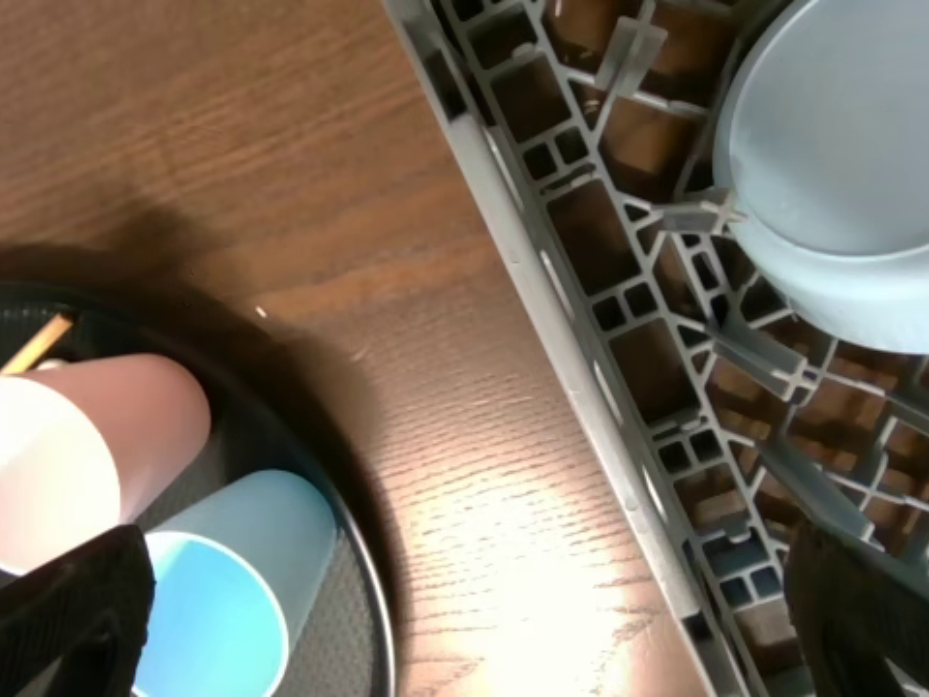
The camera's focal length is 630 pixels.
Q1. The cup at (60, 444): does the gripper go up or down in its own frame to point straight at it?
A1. down

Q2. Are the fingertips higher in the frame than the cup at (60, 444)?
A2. no

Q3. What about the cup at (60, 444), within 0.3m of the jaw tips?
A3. yes

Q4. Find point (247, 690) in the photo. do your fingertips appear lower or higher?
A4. higher

